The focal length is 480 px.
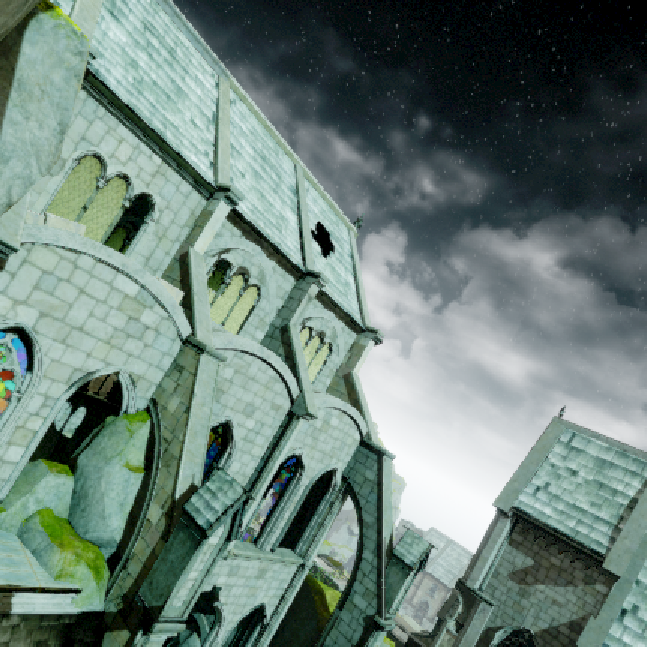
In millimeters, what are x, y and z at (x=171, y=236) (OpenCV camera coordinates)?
(-5335, -3003, 16667)

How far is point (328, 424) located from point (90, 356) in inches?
435

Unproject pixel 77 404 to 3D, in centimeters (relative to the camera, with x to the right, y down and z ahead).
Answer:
(-1535, 507, 2877)

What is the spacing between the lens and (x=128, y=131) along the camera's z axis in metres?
14.7

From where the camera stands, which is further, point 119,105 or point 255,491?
point 255,491

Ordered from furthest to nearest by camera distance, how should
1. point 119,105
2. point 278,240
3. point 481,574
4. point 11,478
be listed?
1. point 481,574
2. point 278,240
3. point 119,105
4. point 11,478

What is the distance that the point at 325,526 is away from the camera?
2200 cm

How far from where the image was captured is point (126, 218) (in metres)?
24.8

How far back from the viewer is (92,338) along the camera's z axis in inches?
481

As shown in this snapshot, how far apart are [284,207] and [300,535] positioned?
15.4m

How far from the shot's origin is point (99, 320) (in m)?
12.2

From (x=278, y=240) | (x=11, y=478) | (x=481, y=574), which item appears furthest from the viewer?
(x=481, y=574)

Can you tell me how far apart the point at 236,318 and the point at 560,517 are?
21184 mm

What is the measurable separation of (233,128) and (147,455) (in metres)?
14.2

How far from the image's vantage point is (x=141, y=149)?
49.8 feet

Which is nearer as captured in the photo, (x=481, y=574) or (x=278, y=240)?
(x=278, y=240)

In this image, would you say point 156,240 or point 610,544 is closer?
point 156,240

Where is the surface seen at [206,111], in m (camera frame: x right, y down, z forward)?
(-4.65, -8.24, 19.06)

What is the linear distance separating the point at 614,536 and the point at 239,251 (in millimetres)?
19916

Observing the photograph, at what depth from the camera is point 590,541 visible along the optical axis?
20833mm

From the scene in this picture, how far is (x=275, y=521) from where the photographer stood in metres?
19.9

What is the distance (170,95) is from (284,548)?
1943 cm

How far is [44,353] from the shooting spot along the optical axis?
11.5m
